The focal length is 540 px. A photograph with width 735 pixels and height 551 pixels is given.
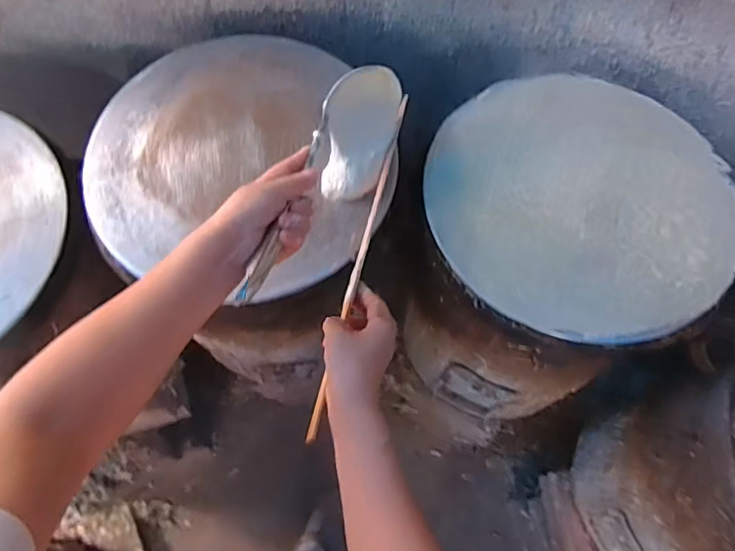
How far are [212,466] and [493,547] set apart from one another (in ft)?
2.420

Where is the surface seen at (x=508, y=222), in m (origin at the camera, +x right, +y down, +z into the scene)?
(0.167, -0.063, 0.642)

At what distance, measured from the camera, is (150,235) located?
0.616m

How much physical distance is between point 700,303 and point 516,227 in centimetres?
21.9

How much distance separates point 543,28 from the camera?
800 mm

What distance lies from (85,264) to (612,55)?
0.798 metres

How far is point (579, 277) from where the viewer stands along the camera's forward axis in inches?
24.11

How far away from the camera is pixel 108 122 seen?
67.6 cm

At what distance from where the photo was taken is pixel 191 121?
667 mm

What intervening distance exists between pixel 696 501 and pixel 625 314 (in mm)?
274

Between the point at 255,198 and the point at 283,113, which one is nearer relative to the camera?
the point at 255,198

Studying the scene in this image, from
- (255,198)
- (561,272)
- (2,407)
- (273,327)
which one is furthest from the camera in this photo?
(273,327)

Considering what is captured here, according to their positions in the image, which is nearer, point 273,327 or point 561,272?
point 561,272

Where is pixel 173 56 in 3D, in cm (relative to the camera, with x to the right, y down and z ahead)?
(-26.3, -29.5, 71.9)

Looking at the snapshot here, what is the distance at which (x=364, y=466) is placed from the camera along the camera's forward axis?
0.446 meters

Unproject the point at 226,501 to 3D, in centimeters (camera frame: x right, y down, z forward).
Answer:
(-36.7, 58.5, 137.6)

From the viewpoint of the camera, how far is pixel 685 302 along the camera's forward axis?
61.1cm

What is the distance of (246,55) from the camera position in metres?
0.707

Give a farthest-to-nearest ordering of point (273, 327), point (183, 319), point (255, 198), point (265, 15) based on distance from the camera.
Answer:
1. point (265, 15)
2. point (273, 327)
3. point (255, 198)
4. point (183, 319)

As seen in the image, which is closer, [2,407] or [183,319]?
[2,407]

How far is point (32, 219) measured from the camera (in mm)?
621

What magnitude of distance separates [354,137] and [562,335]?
32.6 cm

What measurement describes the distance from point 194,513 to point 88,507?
0.342 metres
